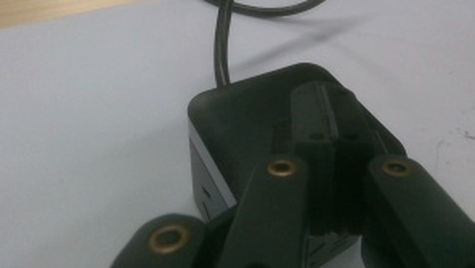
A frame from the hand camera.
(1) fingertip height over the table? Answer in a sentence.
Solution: To bring its tips level with the table, the hand must descend 6.5 centimetres.
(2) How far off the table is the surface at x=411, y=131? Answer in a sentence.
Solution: Relative to the table, the height of the surface at x=411, y=131 is 0.0 centimetres.
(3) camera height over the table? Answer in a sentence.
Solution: The camera is 14.5 centimetres above the table.
